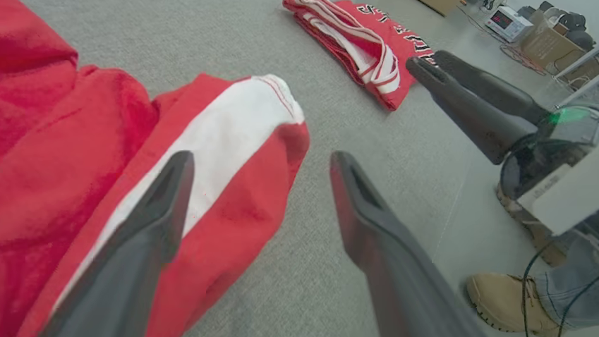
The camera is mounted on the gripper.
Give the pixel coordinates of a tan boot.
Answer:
<504, 303>
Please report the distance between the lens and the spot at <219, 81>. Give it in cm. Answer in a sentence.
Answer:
Seen from the camera, the spot at <219, 81> lies at a depth of 16.3 cm.
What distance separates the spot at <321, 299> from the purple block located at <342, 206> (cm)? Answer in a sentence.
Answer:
I don't see any purple block in this image.
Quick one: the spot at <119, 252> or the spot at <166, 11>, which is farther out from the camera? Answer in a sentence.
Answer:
Of the spot at <166, 11> and the spot at <119, 252>, the one farther from the camera is the spot at <166, 11>.
